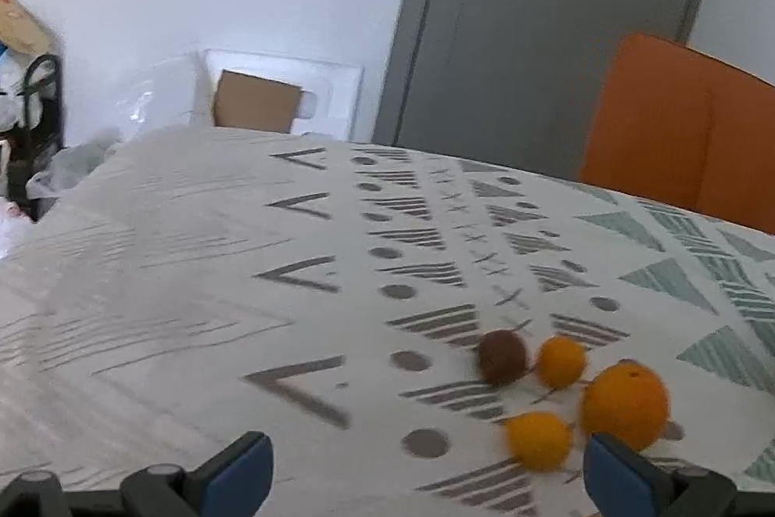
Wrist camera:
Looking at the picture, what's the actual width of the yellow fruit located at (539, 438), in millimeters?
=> Around 26 millimeters, I'd say.
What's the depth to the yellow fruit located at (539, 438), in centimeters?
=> Maybe 22.4 centimeters.
